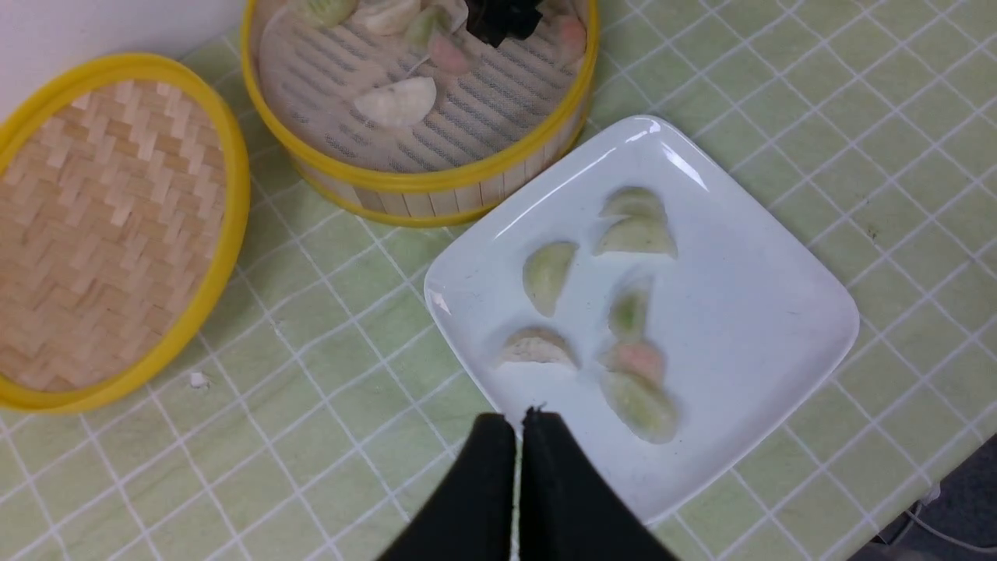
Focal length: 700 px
how wide the plate at (752, 322) is? about 23.6cm
What is the distance between the basket at (126, 162) and the plate at (752, 322), measured point to point? about 46.4cm
What's the distance to the plate at (752, 322) from the camera position? about 49.0cm
